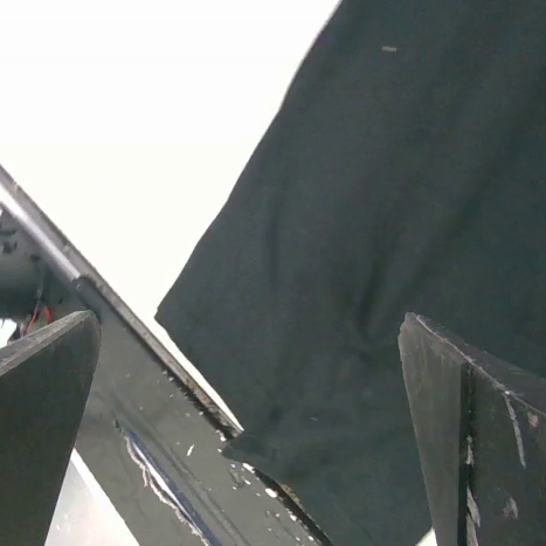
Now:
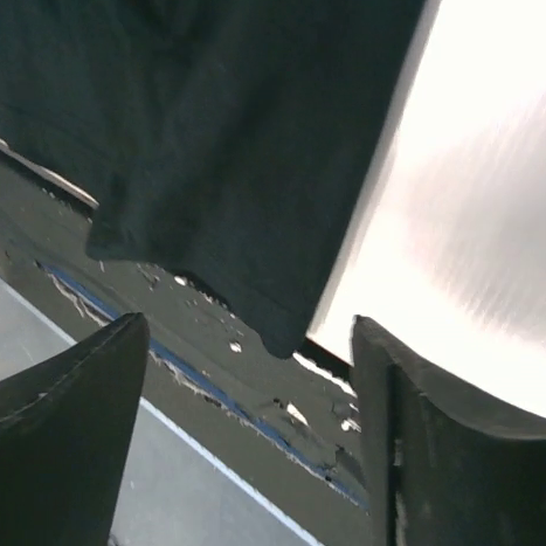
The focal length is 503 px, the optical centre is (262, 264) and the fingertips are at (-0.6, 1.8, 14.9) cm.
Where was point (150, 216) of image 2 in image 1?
[304, 449]
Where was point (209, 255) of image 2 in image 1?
[325, 487]
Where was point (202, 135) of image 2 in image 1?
[382, 421]
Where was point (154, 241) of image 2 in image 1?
[292, 465]
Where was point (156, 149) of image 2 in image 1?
[322, 403]
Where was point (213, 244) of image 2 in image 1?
[333, 481]
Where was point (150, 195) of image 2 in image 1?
[313, 436]
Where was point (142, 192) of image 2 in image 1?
[302, 429]
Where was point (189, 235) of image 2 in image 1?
[316, 466]
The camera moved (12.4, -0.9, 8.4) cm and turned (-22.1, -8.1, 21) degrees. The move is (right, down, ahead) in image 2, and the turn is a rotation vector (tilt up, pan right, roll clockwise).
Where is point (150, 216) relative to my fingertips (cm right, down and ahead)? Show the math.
Match in image 1: (304, 449)
Lens distortion: small
Corrected for the turn = (304, 449) rotated by (22.1, 8.1, -21) degrees = (399, 214)
Shift in x = 399 - 150 = 249 px
Pixels from centre = 399 - 262 = 137 px
Depth = (focal length · move right - pixels from centre · move ahead) / shift = (503 · 12.4 - 137 · 8.4) / 249 = (6237.2 - 1150.8) / 249 = 5086.4 / 249 = 20.4 cm
Right of the camera = (x - centre x) · depth / focal length = (150 - 262) · 20.4 / 503 = -4.5 cm
Down from the camera = (y - centre y) · depth / focal length = (216 - 264) · 20.4 / 503 = -1.9 cm
From the fingertips = (right, down, depth) - fingertips = (-4.5, -1.9, 20.4) - (-0.6, 1.8, 14.9) = (-3.9, -3.7, 5.5) cm
Between the fingers? no
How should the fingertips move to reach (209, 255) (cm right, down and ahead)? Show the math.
Match in image 1: (325, 487)
Lens distortion: small
Corrected for the turn = (325, 487) rotated by (22.1, 8.1, -21) degrees = (429, 240)
Shift in x = 429 - 209 = 220 px
Pixels from centre = 429 - 262 = 167 px
Depth = (focal length · move right - pixels from centre · move ahead) / shift = (503 · 12.4 - 167 · 8.4) / 220 = (6237.2 - 1402.8) / 220 = 4834.4 / 220 = 22.0 cm
Right of the camera = (x - centre x) · depth / focal length = (209 - 262) · 22.0 / 503 = -2.3 cm
Down from the camera = (y - centre y) · depth / focal length = (255 - 264) · 22.0 / 503 = -0.4 cm
From the fingertips = (right, down, depth) - fingertips = (-2.3, -0.4, 22.0) - (-0.6, 1.8, 14.9) = (-1.7, -2.2, 7.1) cm
Between the fingers? no
